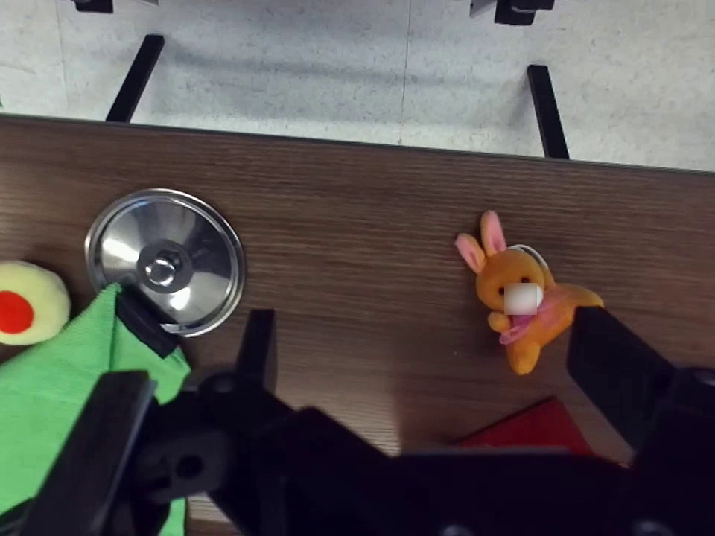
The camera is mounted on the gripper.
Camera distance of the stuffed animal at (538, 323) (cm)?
32 centimetres.
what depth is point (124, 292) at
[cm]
33 centimetres.
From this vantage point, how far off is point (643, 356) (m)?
0.12 metres.
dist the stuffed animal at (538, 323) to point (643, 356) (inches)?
8 inches.
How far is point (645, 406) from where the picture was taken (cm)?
12 centimetres.
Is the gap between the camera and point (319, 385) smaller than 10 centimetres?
No.
